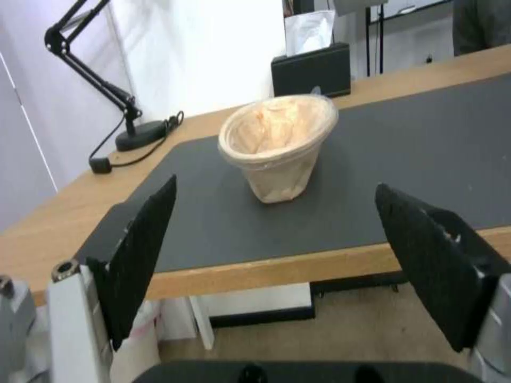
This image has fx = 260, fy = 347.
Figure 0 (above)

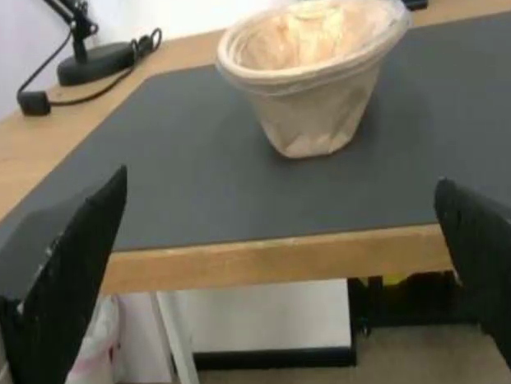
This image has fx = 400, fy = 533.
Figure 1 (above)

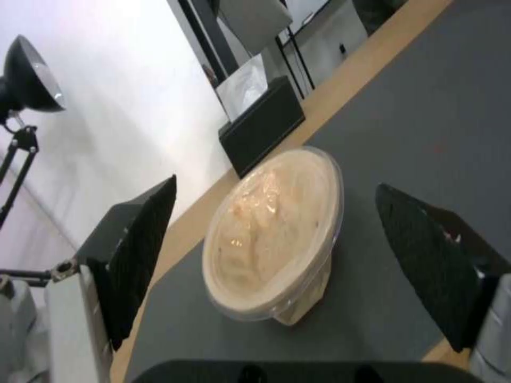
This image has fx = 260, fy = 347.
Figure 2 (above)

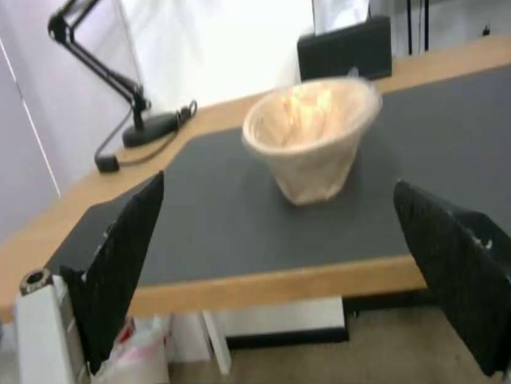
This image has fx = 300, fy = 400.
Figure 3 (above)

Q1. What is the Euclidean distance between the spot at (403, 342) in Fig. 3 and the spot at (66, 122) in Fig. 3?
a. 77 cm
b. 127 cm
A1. b

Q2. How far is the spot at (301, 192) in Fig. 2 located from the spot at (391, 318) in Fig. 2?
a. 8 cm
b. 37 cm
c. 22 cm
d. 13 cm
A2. d

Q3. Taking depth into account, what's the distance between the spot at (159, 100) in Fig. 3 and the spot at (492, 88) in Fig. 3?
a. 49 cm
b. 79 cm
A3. b

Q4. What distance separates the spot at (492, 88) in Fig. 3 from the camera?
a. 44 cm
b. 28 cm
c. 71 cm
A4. a

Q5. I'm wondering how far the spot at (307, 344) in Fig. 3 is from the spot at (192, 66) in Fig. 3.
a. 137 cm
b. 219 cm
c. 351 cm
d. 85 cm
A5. d

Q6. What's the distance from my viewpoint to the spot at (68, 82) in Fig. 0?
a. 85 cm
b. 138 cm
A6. a

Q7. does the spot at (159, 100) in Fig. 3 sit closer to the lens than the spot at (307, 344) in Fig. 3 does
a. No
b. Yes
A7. b

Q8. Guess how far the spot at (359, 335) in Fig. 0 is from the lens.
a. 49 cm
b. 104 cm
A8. b

